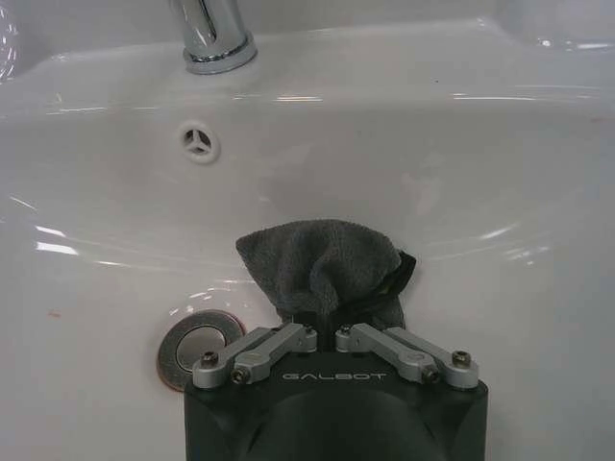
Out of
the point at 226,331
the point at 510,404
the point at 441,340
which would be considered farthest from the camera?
the point at 226,331

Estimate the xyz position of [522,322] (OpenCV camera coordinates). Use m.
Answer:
(0.129, 0.053, 0.217)

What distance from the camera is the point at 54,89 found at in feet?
0.914

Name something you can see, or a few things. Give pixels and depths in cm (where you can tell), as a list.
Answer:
- drain [199,348]
- chrome faucet [212,34]: 23.6 cm

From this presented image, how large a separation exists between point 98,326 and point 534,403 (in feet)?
0.928

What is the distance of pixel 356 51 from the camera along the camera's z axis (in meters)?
0.244

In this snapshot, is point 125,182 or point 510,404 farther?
point 125,182

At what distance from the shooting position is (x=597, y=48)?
0.200 metres

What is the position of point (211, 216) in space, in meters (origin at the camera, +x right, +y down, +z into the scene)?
(-0.064, -0.011, 0.271)

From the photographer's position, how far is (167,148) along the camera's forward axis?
24.7 cm

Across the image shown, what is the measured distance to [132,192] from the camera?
0.900 feet

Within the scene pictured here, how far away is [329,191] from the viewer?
0.238m

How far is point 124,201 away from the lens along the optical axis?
0.916 ft

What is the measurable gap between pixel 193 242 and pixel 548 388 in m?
0.242

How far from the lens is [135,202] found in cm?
27.8

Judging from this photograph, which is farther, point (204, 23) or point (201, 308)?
point (201, 308)

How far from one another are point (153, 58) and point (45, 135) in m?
0.095

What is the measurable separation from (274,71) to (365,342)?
0.179 m
